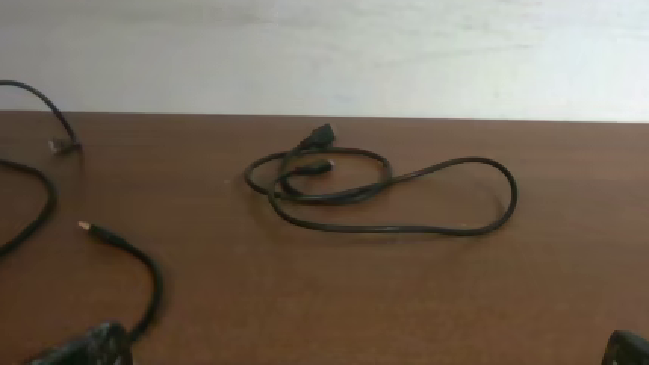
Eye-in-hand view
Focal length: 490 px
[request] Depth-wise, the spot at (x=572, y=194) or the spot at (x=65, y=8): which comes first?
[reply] the spot at (x=572, y=194)
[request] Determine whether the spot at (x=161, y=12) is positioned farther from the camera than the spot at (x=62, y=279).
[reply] yes
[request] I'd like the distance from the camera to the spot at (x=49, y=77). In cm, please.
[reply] about 64.8 centimetres
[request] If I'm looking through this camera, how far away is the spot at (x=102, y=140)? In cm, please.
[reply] about 59.5 centimetres
